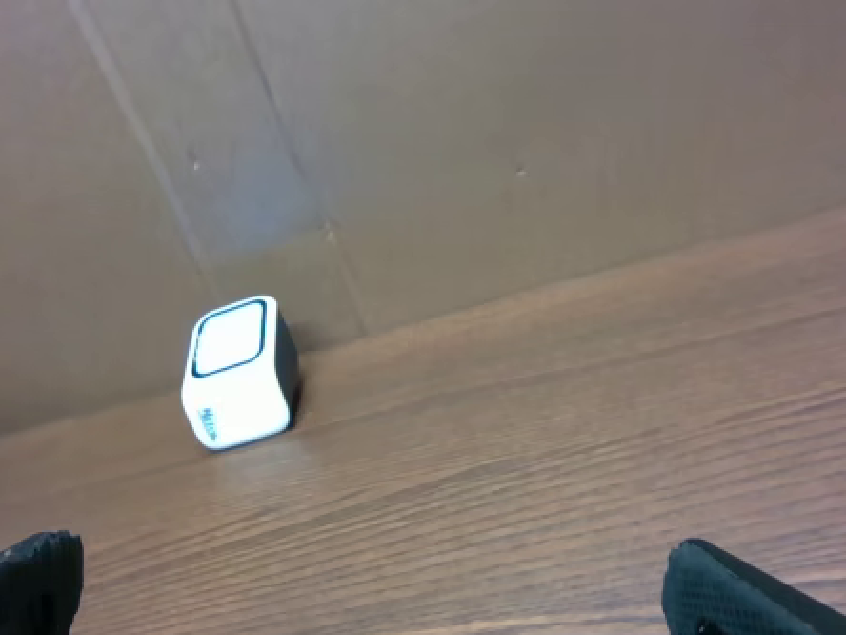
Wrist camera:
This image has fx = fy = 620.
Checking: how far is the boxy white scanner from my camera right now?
about 0.526 m
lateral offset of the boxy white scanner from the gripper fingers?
left: 0.116 m
